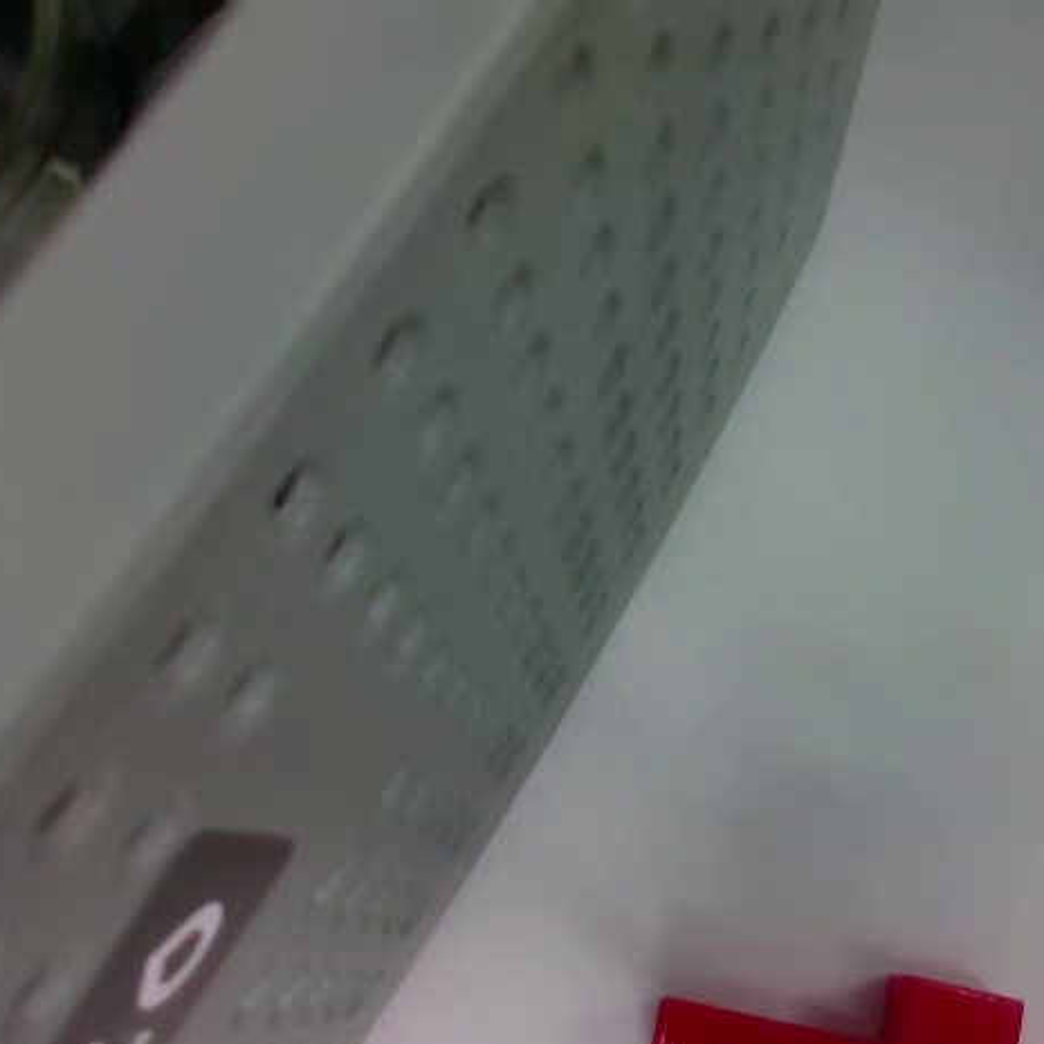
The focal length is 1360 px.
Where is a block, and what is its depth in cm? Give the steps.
Location: (838, 1040)
Opposite edges: (654, 1026), (1020, 1026)
Apparent size = 1020 - 654 = 366 px
Actual size: about 4.7 cm
Depth = focal length * actual size / apparent size = 1360 * 4.7 / 366 = 17.5 cm
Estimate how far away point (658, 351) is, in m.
0.138
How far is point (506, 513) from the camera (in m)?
0.113
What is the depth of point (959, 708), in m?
0.202
